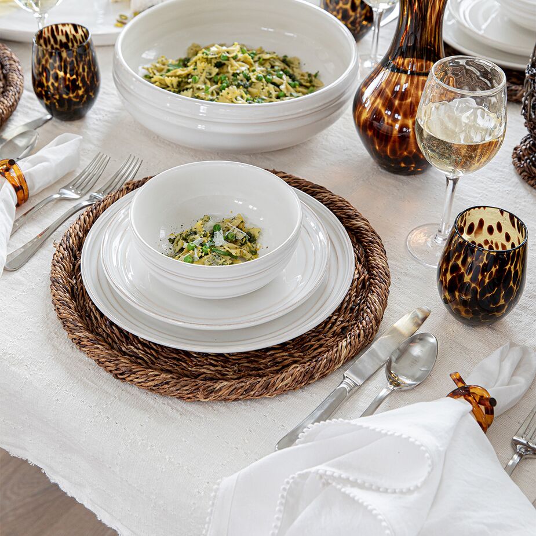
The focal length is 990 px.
### Please report the distance between the lens and the wine glass at <456, 134>. Give it in cm. A rough figure will do. Format: JSON
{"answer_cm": 102}

### Depth to the white dinner plate at <222, 337>, please. Give it in cm. A rough figure will do. Format: JSON
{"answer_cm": 95}

### How far away does the white pasta bowl at <216, 201> sit from the point where this was shot, in cm? A rough figure will do. Format: JSON
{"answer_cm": 106}

### Under 69 cm from the camera, the point at <239, 404>? Format: JSON
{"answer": false}

